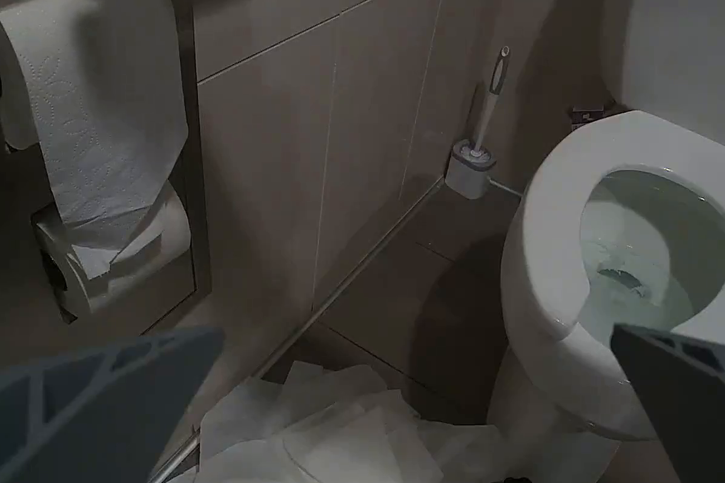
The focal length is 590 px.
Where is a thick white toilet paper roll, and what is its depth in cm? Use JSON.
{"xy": [74, 19], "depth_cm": 35.5}
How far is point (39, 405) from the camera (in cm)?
7.2
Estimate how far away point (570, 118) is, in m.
1.285
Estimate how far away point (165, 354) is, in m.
0.091
